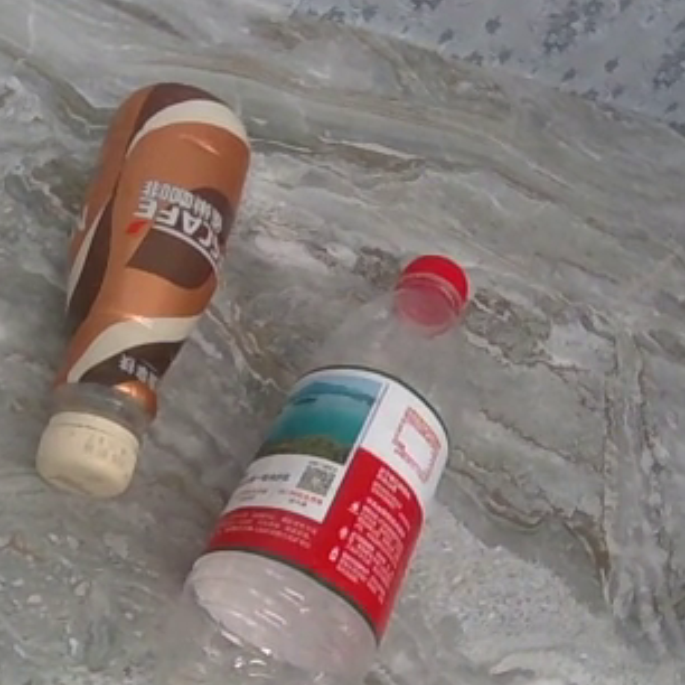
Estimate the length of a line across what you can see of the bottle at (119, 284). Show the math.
Actual size ≈ 4.9 cm
Edges: (71, 272), (205, 308)
Size in the image = √((205 - 71)² + (308 - 272)²) = 139 px
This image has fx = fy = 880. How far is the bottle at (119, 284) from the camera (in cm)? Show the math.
Depth = focal length × actual size / size in the image = 880 × 4.9 / 139 = 31.0 cm
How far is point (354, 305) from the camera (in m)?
0.423
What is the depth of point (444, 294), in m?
0.388
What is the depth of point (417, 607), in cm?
35.1
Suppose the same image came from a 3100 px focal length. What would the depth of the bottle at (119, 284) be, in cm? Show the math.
Depth = focal length × actual size / size in the image = 3100 × 4.9 / 139 = 109.3 cm
